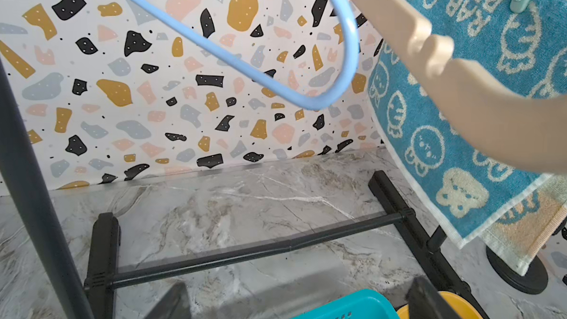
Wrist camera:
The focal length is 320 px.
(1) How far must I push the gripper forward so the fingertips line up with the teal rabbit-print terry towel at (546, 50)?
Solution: 0.216m ahead.
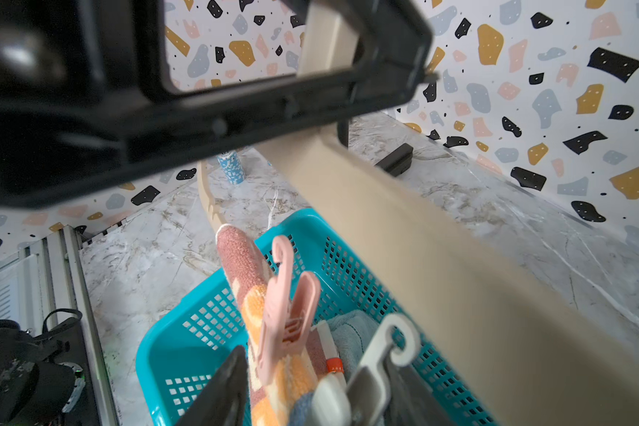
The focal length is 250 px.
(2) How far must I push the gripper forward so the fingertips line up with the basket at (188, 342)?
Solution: 0.141m ahead.
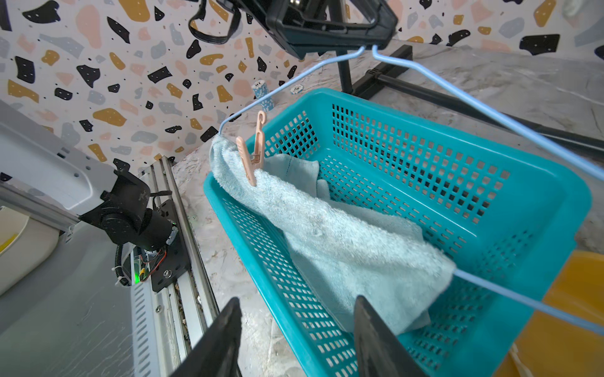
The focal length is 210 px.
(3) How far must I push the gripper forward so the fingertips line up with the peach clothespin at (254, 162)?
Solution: 0.162m ahead.
